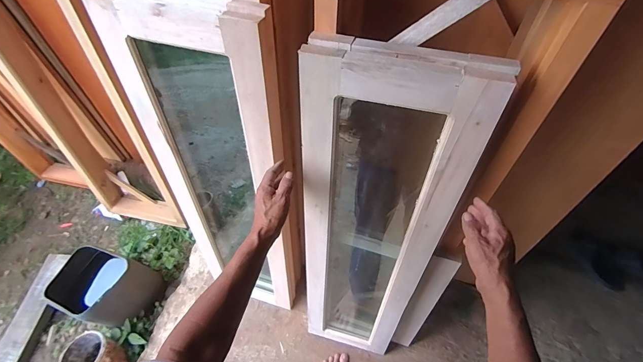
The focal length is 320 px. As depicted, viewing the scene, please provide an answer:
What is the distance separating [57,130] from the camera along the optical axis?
1559mm

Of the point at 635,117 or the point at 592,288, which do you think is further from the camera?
the point at 592,288

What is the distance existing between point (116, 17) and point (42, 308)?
5.087 ft

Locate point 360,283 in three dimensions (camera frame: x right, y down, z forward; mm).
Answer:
(166, 436, 1353)

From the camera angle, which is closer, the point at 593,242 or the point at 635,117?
the point at 635,117

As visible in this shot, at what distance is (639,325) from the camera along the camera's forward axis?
1.29 m

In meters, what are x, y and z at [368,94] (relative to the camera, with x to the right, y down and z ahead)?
(0.076, -0.139, 0.512)

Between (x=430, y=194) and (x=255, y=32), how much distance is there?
433 mm

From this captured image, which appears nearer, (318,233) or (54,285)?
(318,233)

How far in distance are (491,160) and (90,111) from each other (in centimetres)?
183.0

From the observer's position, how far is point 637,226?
1402 mm

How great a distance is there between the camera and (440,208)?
647 millimetres

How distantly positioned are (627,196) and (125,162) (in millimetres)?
2556

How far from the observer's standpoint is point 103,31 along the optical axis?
2.082 feet

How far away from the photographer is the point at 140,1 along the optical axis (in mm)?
581

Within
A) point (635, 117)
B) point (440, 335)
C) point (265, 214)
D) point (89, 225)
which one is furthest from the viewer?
point (89, 225)

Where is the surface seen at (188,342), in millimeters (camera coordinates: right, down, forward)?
(-180, 219, 436)

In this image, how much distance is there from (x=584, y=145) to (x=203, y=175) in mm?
2228

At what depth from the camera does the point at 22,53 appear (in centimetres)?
131.1

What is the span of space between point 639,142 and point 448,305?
3.015 feet

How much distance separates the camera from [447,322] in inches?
52.52

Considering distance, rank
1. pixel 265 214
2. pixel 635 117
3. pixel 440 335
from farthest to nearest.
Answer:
pixel 440 335 > pixel 635 117 > pixel 265 214

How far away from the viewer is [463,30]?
674 millimetres
